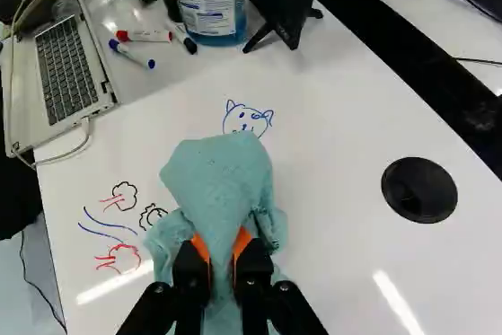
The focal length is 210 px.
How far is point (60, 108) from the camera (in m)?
0.395
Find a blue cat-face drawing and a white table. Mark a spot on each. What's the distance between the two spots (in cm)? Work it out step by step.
Blue cat-face drawing: pixel (246, 118), depth ≈ 34.6 cm
White table: pixel (326, 287), depth ≈ 26.0 cm
Gap across the image ≈ 25.3 cm
Depth gap = 34.6 - 26.0 = 8.6 cm
Distance = √(gap across the image² + depth gap²) = √(25.3² + 8.6²) = 26.7 cm
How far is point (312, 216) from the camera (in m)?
0.287
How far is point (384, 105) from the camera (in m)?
0.317
